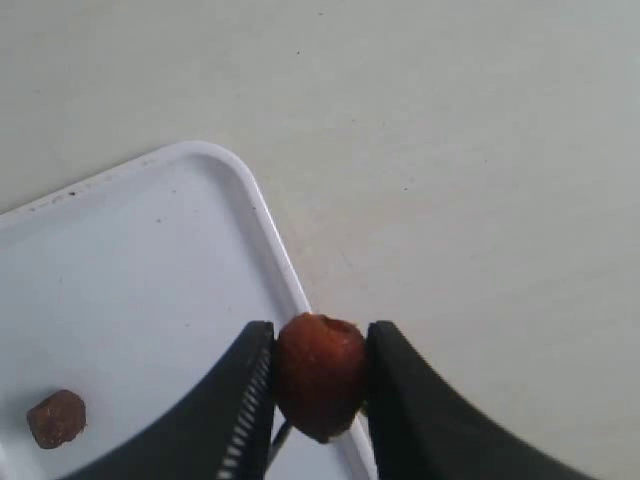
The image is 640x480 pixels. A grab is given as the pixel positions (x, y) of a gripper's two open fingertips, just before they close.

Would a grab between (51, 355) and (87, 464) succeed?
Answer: Yes

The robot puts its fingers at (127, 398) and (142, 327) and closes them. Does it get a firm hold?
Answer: No

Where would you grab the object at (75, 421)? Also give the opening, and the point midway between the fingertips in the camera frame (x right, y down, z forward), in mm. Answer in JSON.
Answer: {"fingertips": [[28, 381], [99, 441]], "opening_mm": 48, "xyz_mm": [-133, 100, 260]}

